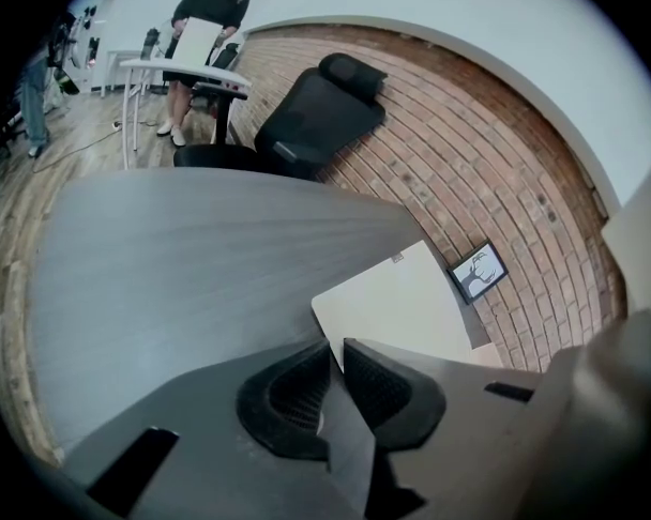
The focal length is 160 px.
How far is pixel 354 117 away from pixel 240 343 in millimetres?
844

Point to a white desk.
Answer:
(148,64)

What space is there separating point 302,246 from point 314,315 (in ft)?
0.22

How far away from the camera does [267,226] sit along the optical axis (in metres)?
0.14

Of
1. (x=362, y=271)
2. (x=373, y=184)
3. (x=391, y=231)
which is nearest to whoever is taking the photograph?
(x=362, y=271)

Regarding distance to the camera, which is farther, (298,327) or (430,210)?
(430,210)

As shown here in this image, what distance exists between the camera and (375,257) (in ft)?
0.74

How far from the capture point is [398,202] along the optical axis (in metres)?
0.61

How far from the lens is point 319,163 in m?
0.41

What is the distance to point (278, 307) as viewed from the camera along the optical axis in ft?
0.36

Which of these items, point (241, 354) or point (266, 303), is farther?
point (266, 303)

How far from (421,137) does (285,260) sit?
2.384ft

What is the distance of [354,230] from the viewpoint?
23.5cm

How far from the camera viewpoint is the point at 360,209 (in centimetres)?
29.6

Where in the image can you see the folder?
(399,302)

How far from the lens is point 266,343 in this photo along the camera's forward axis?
9.0cm

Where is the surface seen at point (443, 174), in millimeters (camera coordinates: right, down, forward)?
(436, -321, 475)

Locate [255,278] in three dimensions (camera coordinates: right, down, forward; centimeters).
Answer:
(-5.0, 1.3, 11.1)

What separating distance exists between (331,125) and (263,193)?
68.6 cm
